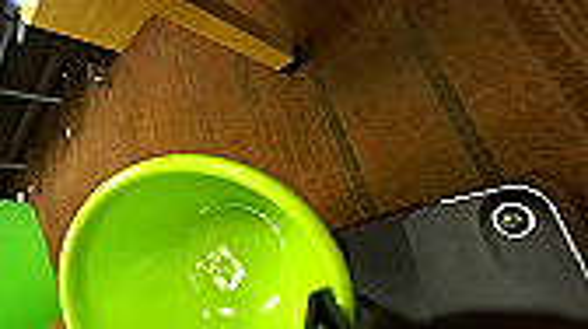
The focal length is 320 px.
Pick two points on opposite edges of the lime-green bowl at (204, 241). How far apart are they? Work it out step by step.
Real size ≈ 13.1 cm
Endpoints: (68, 241), (330, 241)
Size in pixels = 330 - 68 = 262 px
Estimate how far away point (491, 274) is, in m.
0.504
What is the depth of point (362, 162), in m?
0.971
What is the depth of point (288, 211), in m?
0.141
